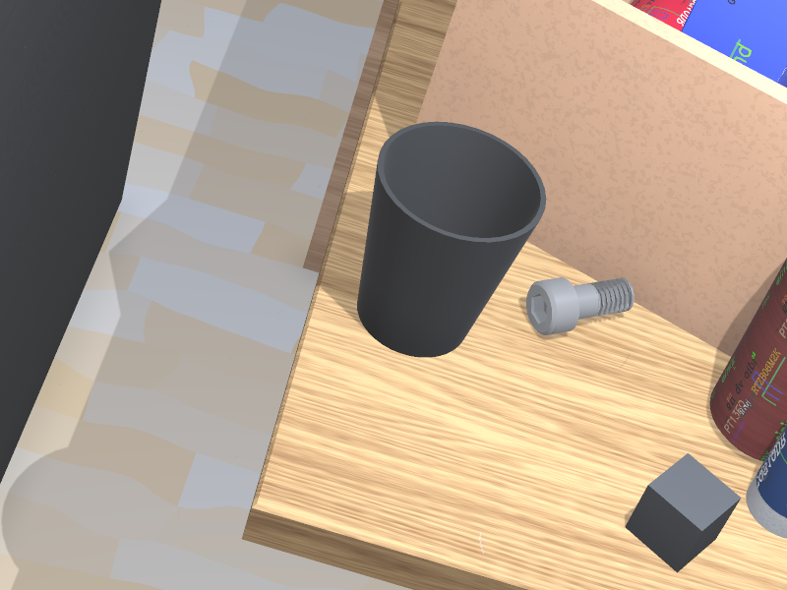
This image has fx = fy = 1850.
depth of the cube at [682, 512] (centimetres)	93.0
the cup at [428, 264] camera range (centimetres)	94.9
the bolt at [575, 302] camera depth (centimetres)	103.2
